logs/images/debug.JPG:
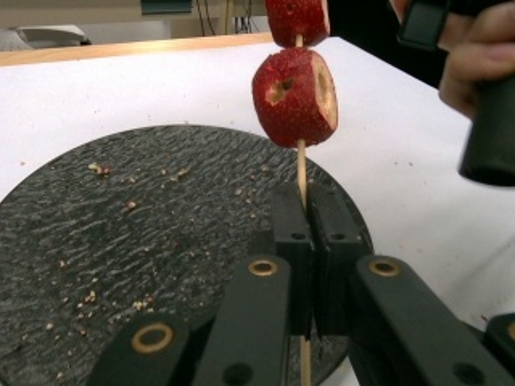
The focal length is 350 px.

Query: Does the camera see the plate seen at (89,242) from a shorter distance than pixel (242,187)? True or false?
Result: true
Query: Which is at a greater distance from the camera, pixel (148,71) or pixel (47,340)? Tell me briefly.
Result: Between pixel (148,71) and pixel (47,340), the one lying at greater depth is pixel (148,71).
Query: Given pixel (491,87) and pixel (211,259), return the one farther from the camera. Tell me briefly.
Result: Of pixel (491,87) and pixel (211,259), the more remote from the camera is pixel (211,259).
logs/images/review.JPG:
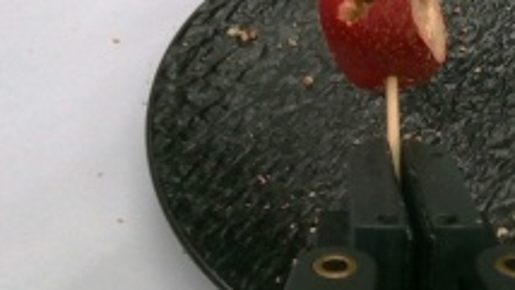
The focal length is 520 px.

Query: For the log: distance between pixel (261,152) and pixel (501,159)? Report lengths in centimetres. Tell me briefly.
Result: The direct distance between pixel (261,152) and pixel (501,159) works out to 9.6cm.
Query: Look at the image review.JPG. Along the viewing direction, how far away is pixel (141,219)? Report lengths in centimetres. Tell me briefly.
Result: Seen from the camera, pixel (141,219) lies at a depth of 20.9cm.
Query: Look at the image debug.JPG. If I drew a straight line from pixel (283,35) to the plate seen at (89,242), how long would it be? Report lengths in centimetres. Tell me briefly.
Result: Going straight from pixel (283,35) to the plate seen at (89,242) covers 15.0cm.
